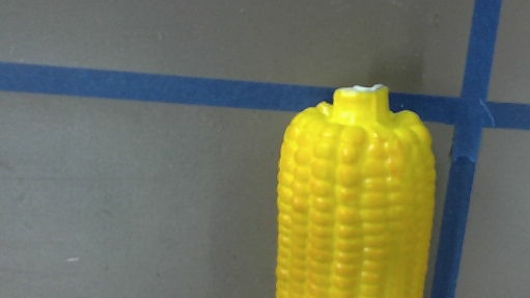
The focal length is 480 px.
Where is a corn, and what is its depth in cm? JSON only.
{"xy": [356, 189], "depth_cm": 13.5}
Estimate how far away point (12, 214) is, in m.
0.18
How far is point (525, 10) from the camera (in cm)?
17.0
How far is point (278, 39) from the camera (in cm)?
16.7
